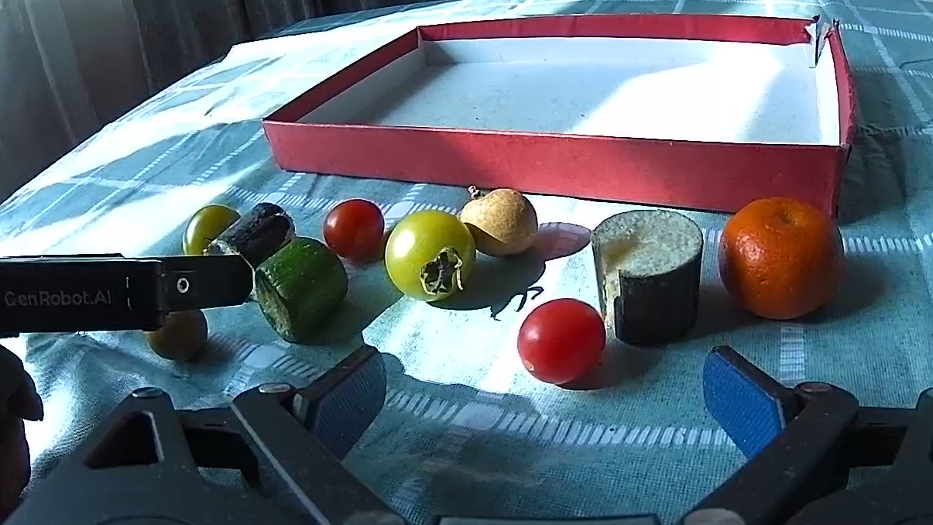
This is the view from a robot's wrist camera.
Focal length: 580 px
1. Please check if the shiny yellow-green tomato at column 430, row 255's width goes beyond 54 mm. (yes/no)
no
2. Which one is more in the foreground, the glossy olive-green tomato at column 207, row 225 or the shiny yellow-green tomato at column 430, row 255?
shiny yellow-green tomato
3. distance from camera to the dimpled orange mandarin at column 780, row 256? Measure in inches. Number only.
6.7
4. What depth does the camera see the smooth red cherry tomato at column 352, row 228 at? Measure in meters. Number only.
0.240
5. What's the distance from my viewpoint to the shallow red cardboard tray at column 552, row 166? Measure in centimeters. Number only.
25.4
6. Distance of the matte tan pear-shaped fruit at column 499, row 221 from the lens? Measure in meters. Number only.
0.219
